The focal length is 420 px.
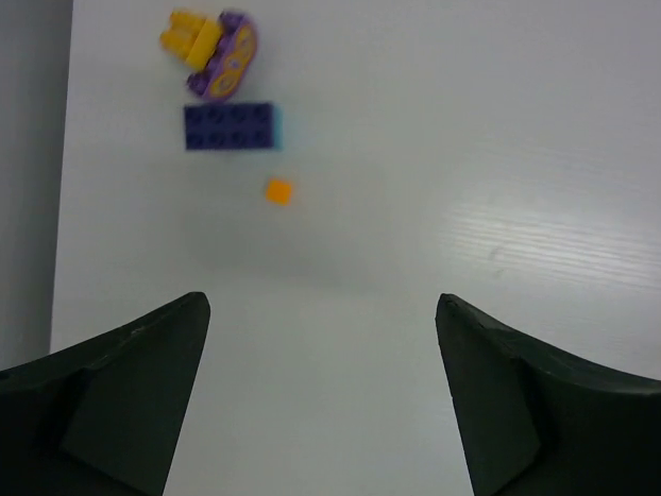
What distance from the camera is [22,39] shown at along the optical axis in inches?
13.45

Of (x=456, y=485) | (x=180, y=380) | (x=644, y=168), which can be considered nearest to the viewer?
(x=180, y=380)

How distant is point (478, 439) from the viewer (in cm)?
10.4

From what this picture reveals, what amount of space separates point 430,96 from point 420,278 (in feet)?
0.439

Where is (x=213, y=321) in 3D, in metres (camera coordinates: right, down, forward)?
(-0.097, 0.061, 0.343)

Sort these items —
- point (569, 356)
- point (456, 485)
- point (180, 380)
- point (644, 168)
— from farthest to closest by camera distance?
point (456, 485) > point (644, 168) > point (180, 380) > point (569, 356)

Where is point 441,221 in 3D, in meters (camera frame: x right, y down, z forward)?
(0.082, -0.020, 0.308)

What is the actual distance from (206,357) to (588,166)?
0.328 meters

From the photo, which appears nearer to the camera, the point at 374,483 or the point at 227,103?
the point at 227,103

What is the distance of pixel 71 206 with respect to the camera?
0.347 meters

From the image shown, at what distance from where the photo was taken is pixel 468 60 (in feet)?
0.955

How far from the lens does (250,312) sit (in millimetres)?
338

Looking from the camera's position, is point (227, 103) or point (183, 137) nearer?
point (227, 103)

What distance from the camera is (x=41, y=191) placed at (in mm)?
364

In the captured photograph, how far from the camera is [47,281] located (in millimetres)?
380

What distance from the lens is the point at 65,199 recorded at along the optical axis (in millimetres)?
346

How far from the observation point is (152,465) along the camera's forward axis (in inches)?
4.16

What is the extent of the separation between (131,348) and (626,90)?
335mm

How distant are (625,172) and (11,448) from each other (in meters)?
0.349

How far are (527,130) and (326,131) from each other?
0.144 m

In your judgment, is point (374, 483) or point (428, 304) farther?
point (374, 483)

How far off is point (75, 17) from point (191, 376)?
33.1 cm

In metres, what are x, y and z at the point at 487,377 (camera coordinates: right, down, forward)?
(0.037, 0.031, 0.097)
